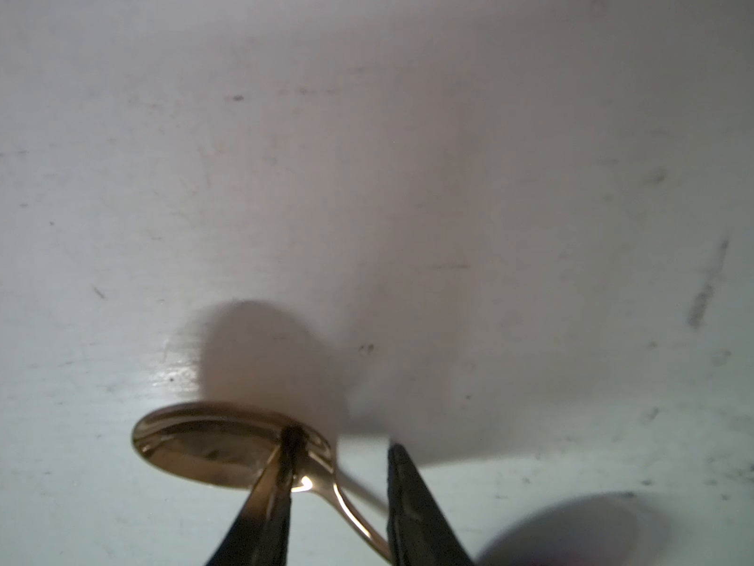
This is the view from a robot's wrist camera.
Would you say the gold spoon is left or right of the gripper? left
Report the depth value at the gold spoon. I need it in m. 0.093 metres
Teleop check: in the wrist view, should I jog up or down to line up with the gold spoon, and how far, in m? up: 0.007 metres
